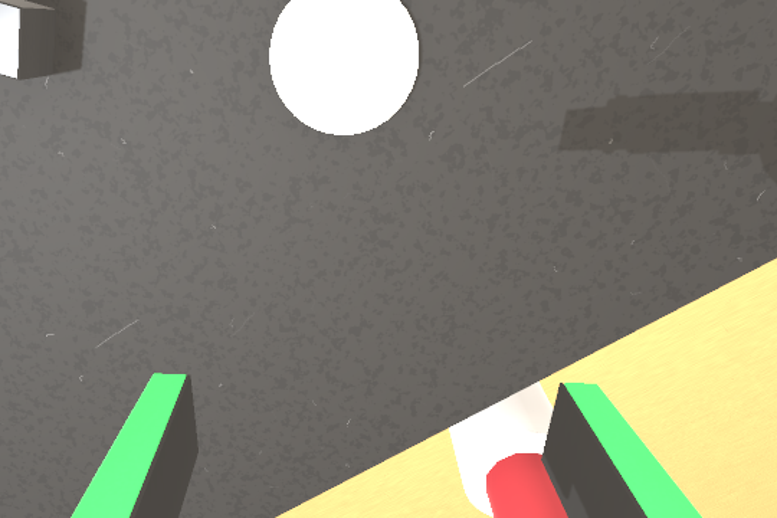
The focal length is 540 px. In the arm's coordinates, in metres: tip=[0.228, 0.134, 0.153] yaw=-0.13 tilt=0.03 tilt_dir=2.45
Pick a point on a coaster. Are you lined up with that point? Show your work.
Coaster: at (344, 62)
Going straight down, the gripper lands at: (356, 157)
Error right in the image ≈ -0.009 m
Error up in the image ≈ 0.056 m
Image right, in the arm's axes = (cos(yaw), sin(yaw)) = (cos(-0.13), sin(-0.13)) = (0.992, -0.130)
Image up, in the arm's axes = (-sin(yaw), cos(yaw)) = (0.130, 0.992)
Move = error right · image right + error up · image up = -0.009 · (0.992, -0.130) + 0.056 · (0.130, 0.992) = (-0.002, 0.057) m
Goal = tip + move = (0.228, 0.134) + (-0.002, 0.057) = (0.226, 0.191) m
Length of the move = √((-0.002)² + 0.057²) = 0.057 m
Lined up (within 0.02 m)? 0.057 ≥ 0.02, so no
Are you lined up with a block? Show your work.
Block: at (3, 36)
Going straight down, the gripper lands at: (356, 157)
Error right in the image ≈ -0.188 m
Error up in the image ≈ 0.068 m
Image right, in the arm's axes = (cos(yaw), sin(yaw)) = (cos(-0.13), sin(-0.13)) = (0.992, -0.130)
Image up, in the arm's axes = (-sin(yaw), cos(yaw)) = (0.130, 0.992)
Move = error right · image right + error up · image up = -0.188 · (0.992, -0.130) + 0.068 · (0.130, 0.992) = (-0.178, 0.092) m
Goal = tip + move = (0.228, 0.134) + (-0.178, 0.092) = (0.050, 0.226) m
Length of the move = √((-0.178)² + 0.092²) = 0.200 m
Lined up (within 0.02 m)? 0.200 ≥ 0.02, so no
